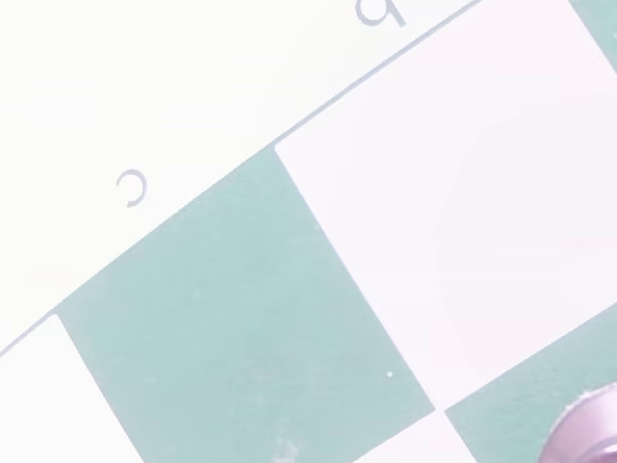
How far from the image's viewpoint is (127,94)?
162 millimetres

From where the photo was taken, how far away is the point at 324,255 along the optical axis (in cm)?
15.3

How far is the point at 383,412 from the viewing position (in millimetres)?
152

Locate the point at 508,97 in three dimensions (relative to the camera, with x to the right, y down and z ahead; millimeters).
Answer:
(23, -15, 146)

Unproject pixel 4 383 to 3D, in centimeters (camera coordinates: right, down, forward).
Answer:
(-4.3, 2.0, 16.9)

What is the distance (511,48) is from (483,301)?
29 millimetres

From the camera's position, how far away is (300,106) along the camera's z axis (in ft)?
0.505

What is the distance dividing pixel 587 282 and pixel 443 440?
0.025m

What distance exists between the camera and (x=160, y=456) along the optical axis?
161 millimetres

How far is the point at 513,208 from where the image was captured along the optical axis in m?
0.146

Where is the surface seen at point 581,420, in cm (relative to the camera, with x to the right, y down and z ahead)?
(3.0, 2.1, 14.0)

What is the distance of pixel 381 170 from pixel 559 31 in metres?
0.026

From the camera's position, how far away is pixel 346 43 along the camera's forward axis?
0.499ft

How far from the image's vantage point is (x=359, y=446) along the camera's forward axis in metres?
0.153

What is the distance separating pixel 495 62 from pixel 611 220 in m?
0.023

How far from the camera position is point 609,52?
0.142 meters
